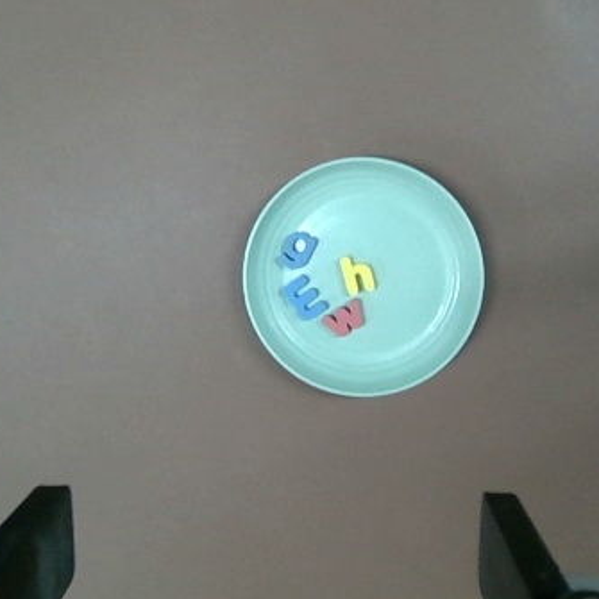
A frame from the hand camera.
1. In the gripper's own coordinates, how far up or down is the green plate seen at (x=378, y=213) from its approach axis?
Up 3 in.
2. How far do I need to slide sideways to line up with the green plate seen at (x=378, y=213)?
Right 2 in.
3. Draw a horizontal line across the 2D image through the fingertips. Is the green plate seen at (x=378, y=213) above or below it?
Above.
